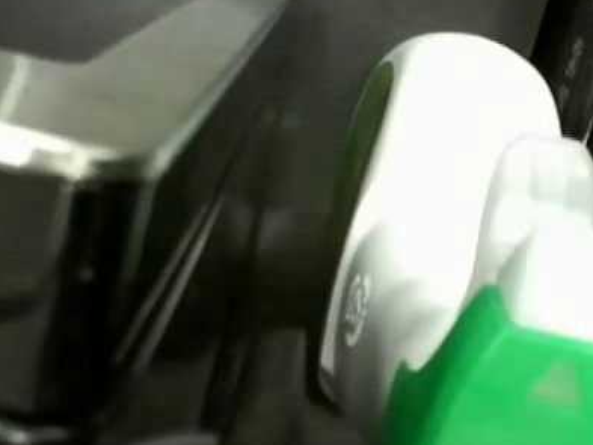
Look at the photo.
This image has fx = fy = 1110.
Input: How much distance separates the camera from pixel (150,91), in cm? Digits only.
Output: 14
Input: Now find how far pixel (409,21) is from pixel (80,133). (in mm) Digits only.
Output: 310
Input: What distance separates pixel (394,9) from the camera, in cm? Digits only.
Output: 41
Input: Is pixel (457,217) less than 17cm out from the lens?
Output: No
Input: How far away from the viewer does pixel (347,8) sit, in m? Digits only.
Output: 0.41
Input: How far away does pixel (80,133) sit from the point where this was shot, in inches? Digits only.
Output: 4
